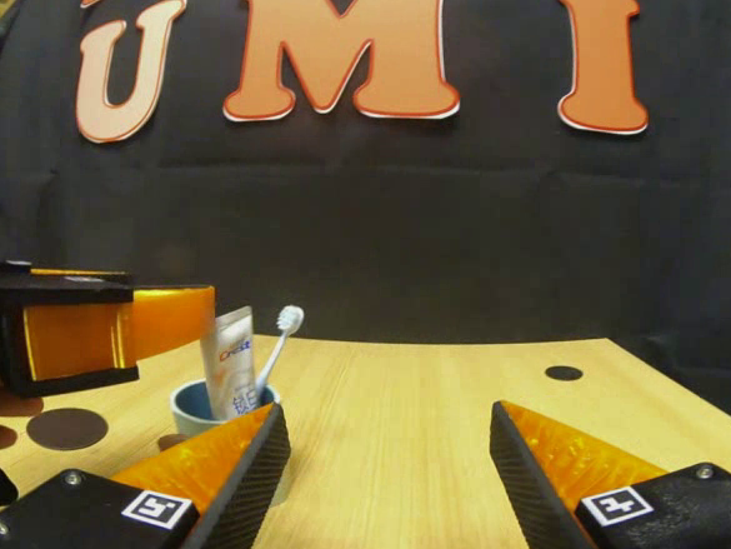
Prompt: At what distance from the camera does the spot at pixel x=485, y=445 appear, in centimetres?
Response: That's 31.0 cm.

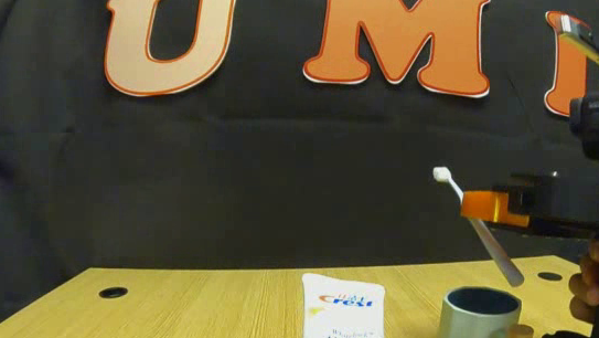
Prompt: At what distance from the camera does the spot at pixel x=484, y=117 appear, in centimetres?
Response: That's 32.1 cm.

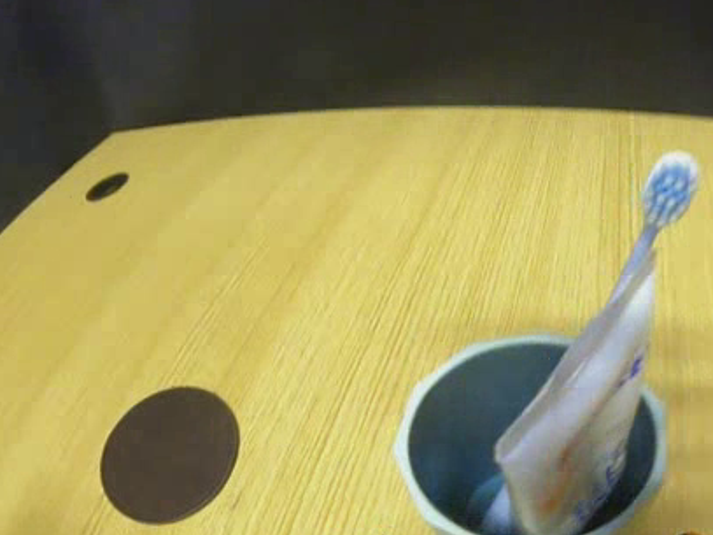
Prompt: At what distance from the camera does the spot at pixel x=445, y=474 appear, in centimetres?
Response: That's 16.7 cm.

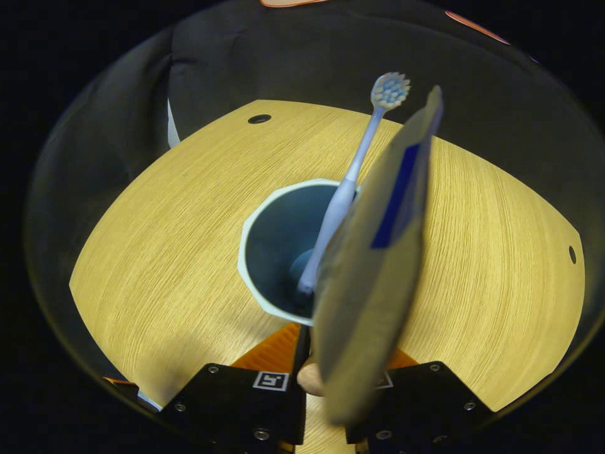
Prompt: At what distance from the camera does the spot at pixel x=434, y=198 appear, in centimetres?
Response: That's 21.0 cm.

